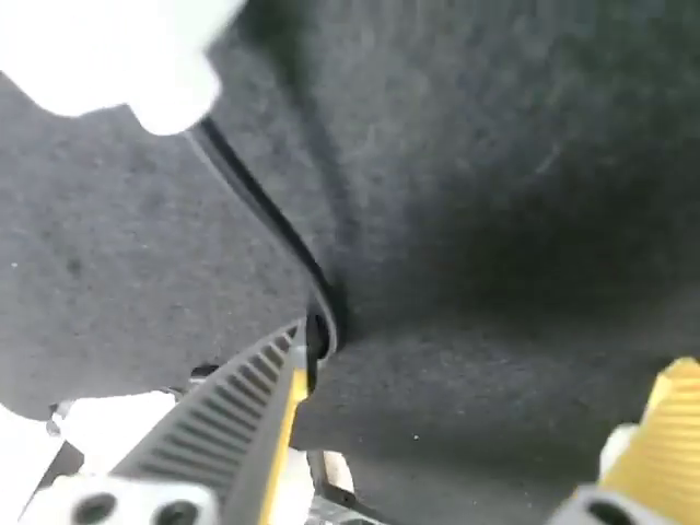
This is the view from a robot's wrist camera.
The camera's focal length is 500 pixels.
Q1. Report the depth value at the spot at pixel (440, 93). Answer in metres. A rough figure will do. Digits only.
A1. 0.07

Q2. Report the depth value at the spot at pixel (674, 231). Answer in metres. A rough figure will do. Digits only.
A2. 0.08

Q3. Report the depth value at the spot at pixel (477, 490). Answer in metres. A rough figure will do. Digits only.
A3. 0.18

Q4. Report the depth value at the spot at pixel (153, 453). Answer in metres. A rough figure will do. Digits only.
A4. 0.08

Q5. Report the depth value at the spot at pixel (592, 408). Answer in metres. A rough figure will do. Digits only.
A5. 0.13

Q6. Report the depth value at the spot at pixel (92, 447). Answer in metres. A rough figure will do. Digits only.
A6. 0.20

